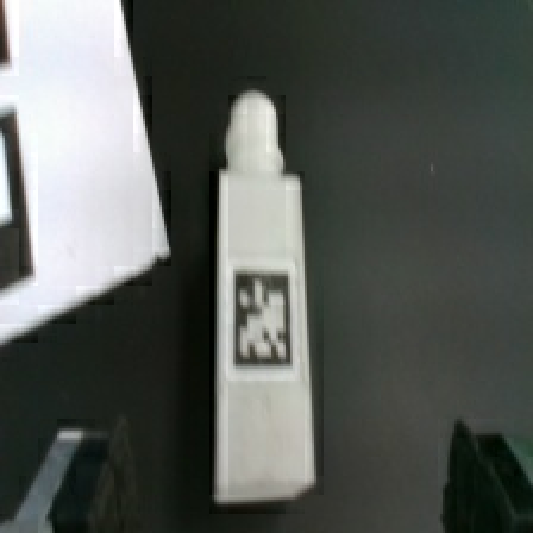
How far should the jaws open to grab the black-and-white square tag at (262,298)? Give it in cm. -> 1.8
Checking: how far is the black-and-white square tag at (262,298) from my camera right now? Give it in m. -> 0.130
